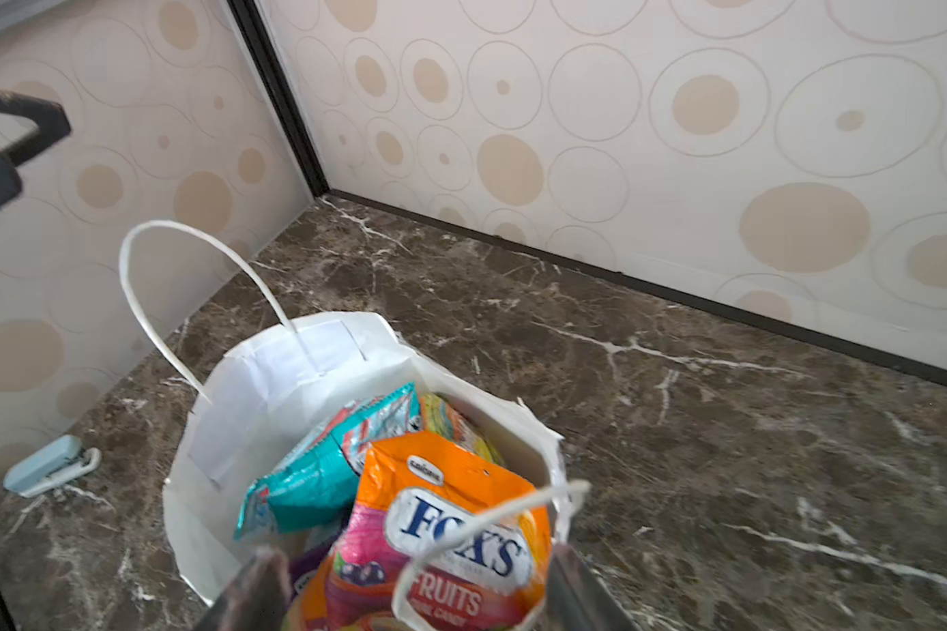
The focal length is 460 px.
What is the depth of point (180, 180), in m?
0.749
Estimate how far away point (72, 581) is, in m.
0.516
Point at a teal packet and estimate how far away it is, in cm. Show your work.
Pixel: (301, 496)
Edge pixels: (264, 528), (416, 392)
Size in the image = √((416 − 264)² + (528 − 392)²) = 204 px
Physical size ≈ 12.1 cm
Distance from the camera = focal length × physical size ÷ size in the image = 460 × 12.1 ÷ 204 = 27.3 cm
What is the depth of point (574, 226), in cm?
64.0
